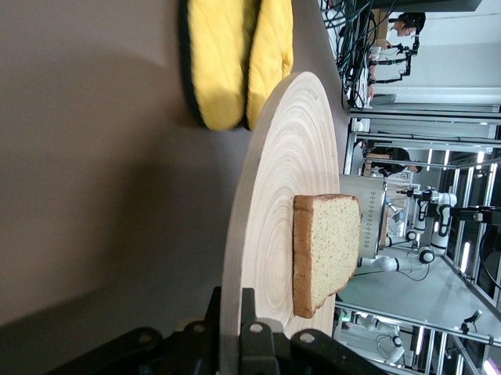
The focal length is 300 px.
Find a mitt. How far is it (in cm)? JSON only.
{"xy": [235, 54], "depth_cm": 24.2}
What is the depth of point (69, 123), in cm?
13.9
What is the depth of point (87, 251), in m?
0.155
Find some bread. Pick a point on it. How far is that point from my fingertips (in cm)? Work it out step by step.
Where the fingertips would meet: pixel (233, 305), depth ≈ 16.4 cm
Bread: pixel (325, 249), depth ≈ 29.6 cm
Forward = object depth - fingertip depth = 29.6 - 16.4 = 13.2 cm
Right of the fingertips ≈ 8.1 cm
Down from the fingertips ≈ -0.5 cm
Straight-line distance = sqrt(forward^2 + right^2 + down^2) = sqrt(13.2^2 + 8.1^2 + (-0.5)^2) = 15.5 cm
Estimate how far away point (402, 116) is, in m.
1.331
